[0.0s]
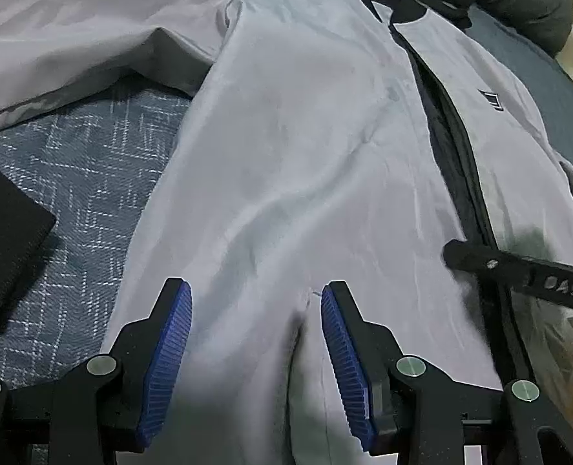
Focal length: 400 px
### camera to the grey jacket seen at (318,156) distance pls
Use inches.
Maybe 8.0 inches.

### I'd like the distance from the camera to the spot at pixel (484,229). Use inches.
Around 11.0 inches.

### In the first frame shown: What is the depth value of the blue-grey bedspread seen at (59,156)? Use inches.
Approximately 6.1 inches.

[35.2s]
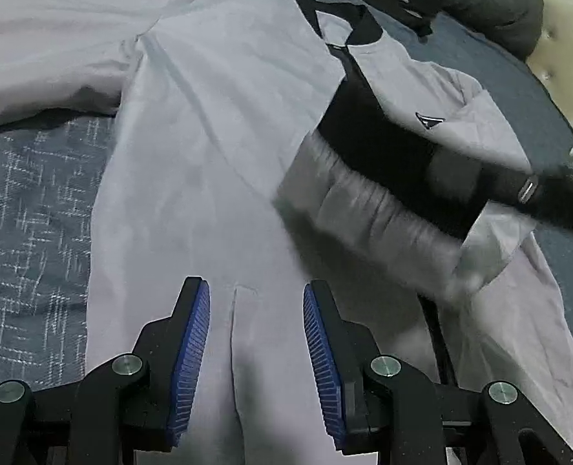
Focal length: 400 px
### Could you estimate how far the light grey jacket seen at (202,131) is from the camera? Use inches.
Its depth is about 9.2 inches.

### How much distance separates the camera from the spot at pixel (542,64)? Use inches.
The camera is 37.7 inches from the spot at pixel (542,64).

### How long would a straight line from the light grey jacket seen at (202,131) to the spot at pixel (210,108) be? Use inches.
Somewhere around 1.2 inches.

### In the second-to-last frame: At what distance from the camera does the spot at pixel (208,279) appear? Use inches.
Its depth is about 5.5 inches.

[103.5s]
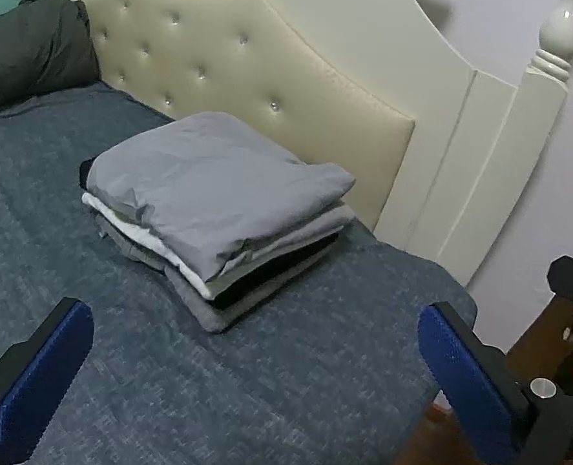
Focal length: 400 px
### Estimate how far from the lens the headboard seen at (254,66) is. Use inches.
I'd estimate 26.4 inches.

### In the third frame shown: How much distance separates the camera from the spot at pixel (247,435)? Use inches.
14.9 inches or so.

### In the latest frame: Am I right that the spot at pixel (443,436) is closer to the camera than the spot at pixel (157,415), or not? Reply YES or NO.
NO

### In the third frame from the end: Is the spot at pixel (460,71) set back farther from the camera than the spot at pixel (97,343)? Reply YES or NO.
YES

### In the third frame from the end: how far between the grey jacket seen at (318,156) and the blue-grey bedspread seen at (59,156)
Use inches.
roughly 5.0 inches

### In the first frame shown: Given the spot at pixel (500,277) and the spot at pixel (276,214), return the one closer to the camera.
That would be the spot at pixel (276,214).

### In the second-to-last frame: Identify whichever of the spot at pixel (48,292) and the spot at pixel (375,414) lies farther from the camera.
Probably the spot at pixel (48,292).

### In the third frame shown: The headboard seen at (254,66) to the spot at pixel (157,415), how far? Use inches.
Best guess: 22.8 inches.

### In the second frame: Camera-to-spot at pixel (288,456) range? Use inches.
Maybe 7.0 inches.

